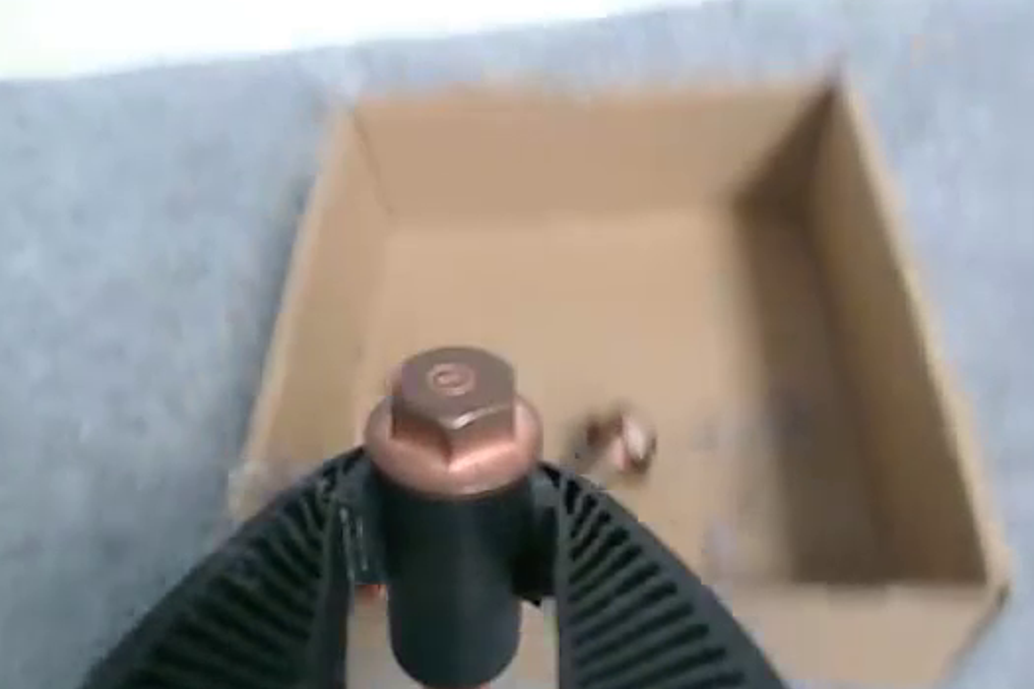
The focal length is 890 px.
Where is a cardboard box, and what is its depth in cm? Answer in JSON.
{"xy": [684, 252], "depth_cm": 29.3}
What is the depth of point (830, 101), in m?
0.264
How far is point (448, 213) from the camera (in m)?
0.305
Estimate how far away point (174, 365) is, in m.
0.282
